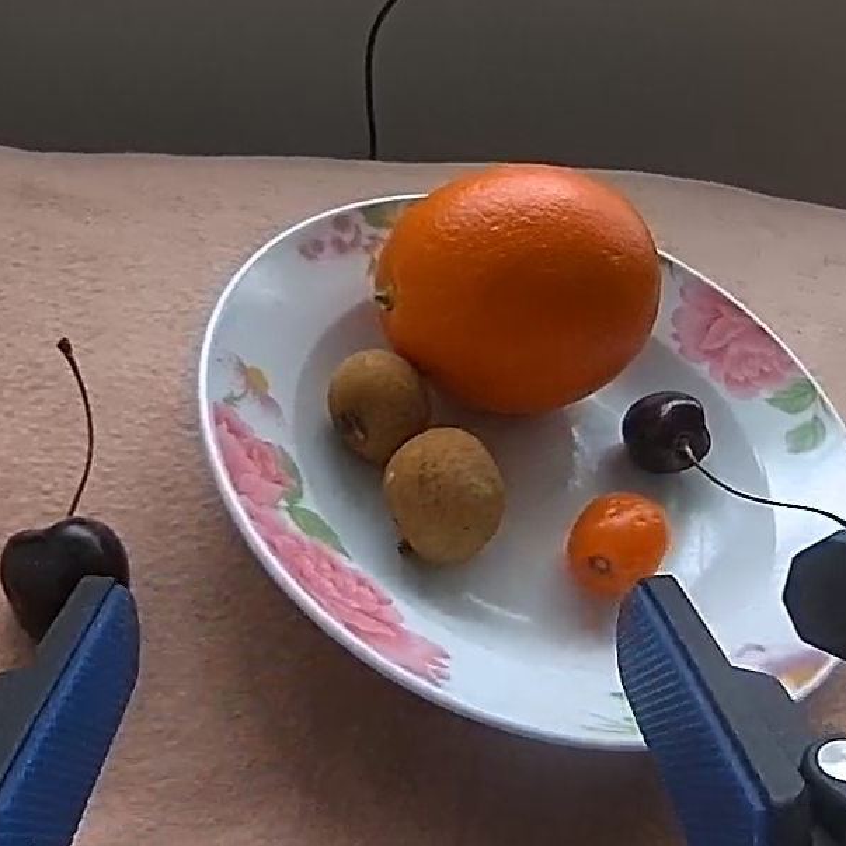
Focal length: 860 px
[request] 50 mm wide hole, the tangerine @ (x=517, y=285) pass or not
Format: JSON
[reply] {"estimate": false}
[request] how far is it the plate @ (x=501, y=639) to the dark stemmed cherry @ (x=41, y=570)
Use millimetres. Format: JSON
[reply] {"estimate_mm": 98}
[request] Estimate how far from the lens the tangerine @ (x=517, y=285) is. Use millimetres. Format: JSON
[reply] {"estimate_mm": 200}
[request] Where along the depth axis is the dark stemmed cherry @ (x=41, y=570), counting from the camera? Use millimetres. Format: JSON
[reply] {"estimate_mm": 157}
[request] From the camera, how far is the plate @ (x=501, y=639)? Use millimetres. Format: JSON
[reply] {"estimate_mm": 180}
